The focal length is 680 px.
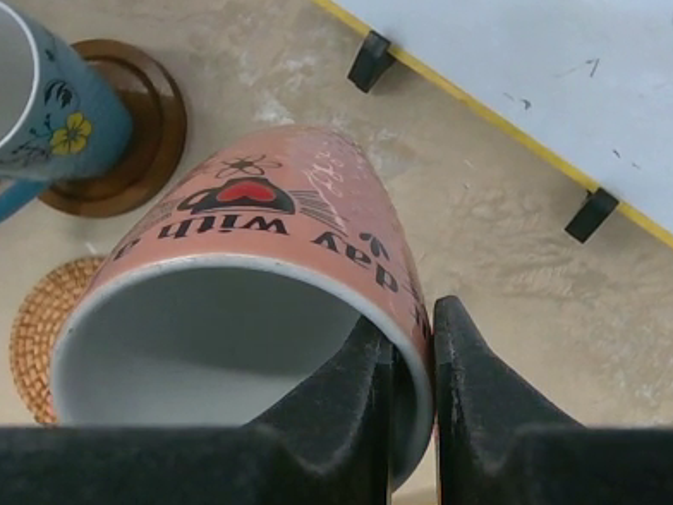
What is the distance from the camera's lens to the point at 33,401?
0.428 meters

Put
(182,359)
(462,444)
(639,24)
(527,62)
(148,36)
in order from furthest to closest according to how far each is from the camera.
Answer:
1. (148,36)
2. (527,62)
3. (639,24)
4. (182,359)
5. (462,444)

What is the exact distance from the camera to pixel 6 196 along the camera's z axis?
15.35 inches

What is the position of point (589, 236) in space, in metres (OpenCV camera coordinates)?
(0.132, -0.009, 0.338)

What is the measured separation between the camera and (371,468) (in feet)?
0.297

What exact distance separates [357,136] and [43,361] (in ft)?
0.759

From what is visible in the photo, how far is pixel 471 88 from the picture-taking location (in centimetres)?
35.4

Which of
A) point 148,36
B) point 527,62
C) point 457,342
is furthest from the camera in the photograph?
point 148,36

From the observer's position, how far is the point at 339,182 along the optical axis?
141 mm

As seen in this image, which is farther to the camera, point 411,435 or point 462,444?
point 411,435

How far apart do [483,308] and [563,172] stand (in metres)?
0.088

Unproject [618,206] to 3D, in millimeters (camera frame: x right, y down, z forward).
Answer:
(147, -24, 336)

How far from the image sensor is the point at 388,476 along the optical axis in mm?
124

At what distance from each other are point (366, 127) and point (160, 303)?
0.261 meters

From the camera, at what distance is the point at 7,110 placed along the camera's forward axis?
1.307ft

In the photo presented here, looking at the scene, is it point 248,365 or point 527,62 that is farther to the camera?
point 527,62

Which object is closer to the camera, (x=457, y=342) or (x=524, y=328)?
(x=457, y=342)

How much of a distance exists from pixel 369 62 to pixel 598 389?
0.712 ft

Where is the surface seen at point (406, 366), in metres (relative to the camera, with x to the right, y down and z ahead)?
(0.012, 0.020, 0.117)

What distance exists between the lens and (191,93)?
42.4 cm

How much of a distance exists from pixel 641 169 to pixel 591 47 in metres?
0.066

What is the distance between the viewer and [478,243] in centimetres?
37.7

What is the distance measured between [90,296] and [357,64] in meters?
0.280
